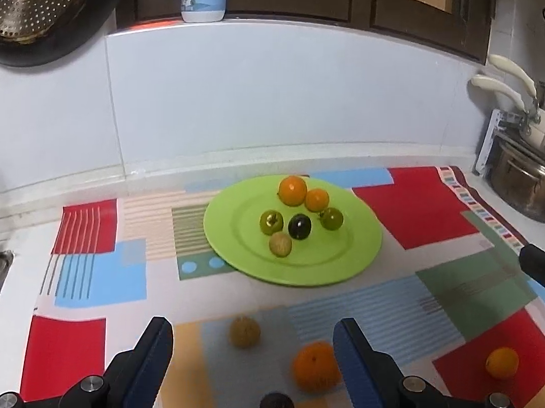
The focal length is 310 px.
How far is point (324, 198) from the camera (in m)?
0.404
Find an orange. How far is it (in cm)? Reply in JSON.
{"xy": [317, 374], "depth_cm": 21.2}
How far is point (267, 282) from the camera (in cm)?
32.3
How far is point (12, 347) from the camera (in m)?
0.236
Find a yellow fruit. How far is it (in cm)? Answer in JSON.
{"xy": [503, 363], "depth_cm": 20.7}
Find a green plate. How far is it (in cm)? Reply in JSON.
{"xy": [328, 257], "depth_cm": 34.8}
